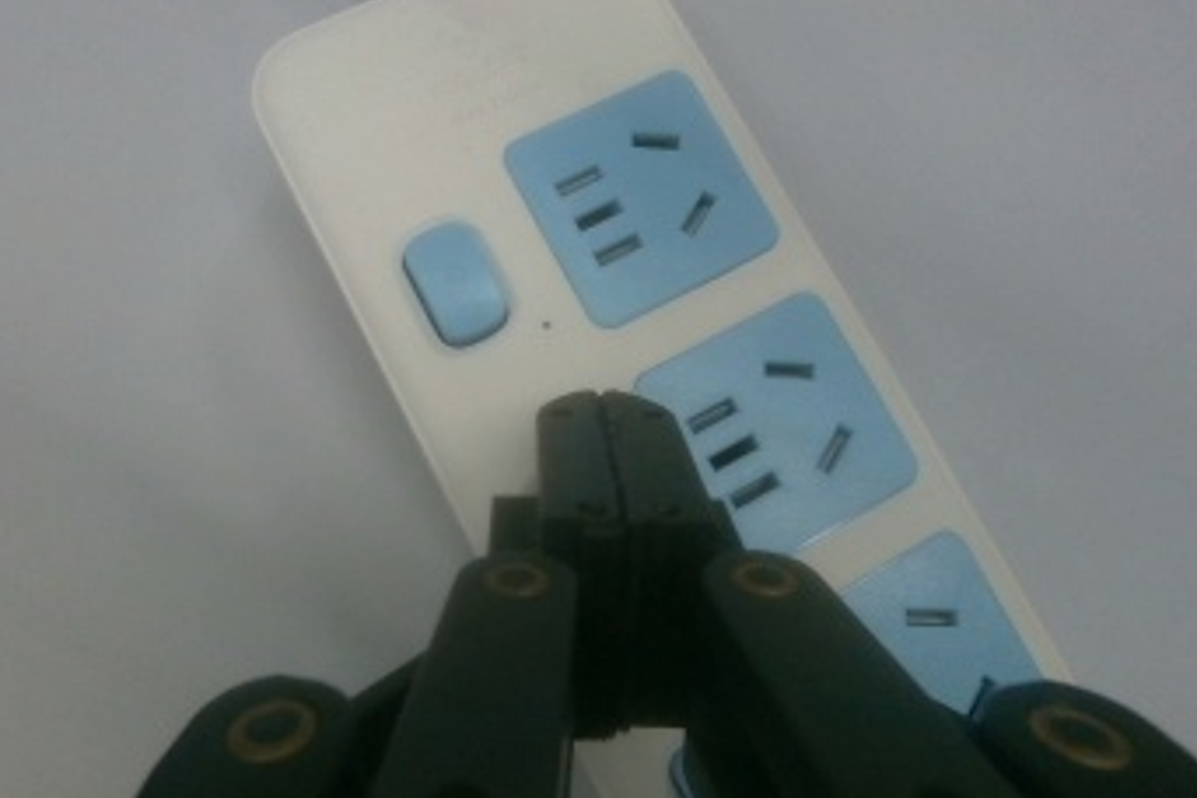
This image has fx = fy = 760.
**Is the rounded blue rocker switch at (453, 281) small enough across to fit a 2.9 centimeters opening?**
Yep.

**What size is the rounded blue rocker switch at (453, 281) along its longest edge? In centimeters, please. A rough figure will do.**
2 centimeters.

**Distance of the rounded blue rocker switch at (453, 281) from the lens? In centimeters, please. A rough figure will do.**
11 centimeters.

